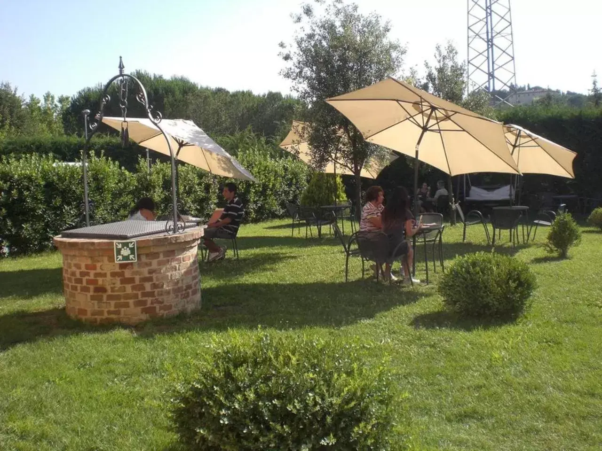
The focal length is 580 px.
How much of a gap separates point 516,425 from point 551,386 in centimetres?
75

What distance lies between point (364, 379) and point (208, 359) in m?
0.76

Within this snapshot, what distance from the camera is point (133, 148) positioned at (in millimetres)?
21125

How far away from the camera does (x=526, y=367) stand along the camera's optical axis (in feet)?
14.5

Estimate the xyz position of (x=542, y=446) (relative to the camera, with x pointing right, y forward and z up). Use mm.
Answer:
(1337, 3244, -1225)

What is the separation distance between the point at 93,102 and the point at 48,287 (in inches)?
1271

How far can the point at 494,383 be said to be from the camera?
4133mm

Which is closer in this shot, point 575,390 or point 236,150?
point 575,390

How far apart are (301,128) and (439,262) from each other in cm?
424

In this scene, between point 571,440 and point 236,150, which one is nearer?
point 571,440

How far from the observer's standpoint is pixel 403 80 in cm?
1194

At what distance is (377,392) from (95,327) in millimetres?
3636

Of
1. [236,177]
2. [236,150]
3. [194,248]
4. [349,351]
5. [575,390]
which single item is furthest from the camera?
[236,150]

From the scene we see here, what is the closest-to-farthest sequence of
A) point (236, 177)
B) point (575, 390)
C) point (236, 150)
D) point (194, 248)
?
1. point (575, 390)
2. point (194, 248)
3. point (236, 177)
4. point (236, 150)

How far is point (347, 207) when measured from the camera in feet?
40.0

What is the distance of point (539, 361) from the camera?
179 inches

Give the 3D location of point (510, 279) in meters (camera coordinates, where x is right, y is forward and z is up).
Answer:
(2.06, 5.75, -0.53)

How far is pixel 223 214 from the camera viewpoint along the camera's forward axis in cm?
945

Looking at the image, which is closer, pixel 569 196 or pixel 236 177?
pixel 236 177

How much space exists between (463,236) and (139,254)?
7.72m

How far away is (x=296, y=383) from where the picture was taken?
2625mm

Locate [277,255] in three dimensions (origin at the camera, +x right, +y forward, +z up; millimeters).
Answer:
(-410, 10305, -535)

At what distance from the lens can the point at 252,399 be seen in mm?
2596
